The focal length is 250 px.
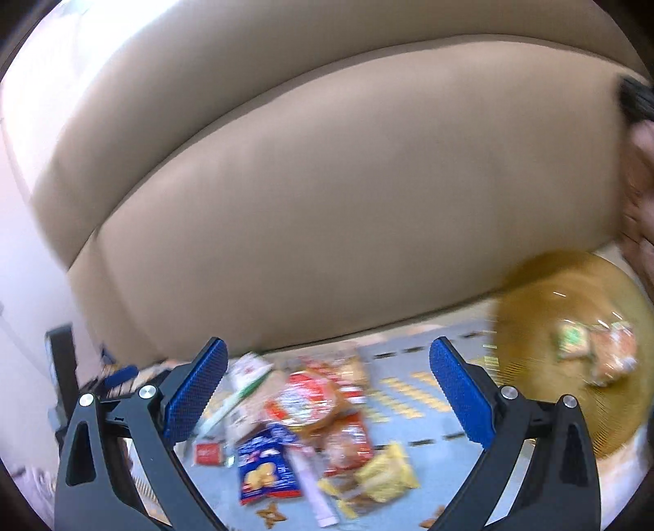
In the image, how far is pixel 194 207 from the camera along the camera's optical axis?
25.9cm

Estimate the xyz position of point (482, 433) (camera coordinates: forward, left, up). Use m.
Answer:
(0.055, -0.048, -0.051)

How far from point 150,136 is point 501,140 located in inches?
15.91

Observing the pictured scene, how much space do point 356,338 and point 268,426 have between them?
0.17m

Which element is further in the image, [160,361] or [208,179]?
[160,361]

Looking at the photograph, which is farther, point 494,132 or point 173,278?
point 173,278

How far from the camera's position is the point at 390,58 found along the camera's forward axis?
0.17 m

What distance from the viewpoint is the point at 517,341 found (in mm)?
237

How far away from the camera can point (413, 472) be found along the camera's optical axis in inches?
7.61

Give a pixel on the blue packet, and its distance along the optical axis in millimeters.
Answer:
[265, 470], 227 millimeters

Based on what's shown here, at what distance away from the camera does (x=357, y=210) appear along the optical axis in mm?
237

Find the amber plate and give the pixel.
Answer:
(531,327)

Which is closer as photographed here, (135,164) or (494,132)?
(494,132)

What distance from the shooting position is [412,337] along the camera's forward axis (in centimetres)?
32.1

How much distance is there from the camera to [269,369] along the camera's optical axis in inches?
13.73

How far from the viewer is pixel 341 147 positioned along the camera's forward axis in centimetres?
20.9

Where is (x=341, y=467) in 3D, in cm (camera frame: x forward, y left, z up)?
(20.9, -1.5, -21.4)

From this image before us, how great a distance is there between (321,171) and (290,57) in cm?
12.9

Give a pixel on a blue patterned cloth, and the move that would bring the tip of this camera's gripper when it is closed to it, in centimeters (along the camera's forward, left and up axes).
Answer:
(433, 458), offset (6.8, -11.4, -16.8)

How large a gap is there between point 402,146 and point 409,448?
0.31 m
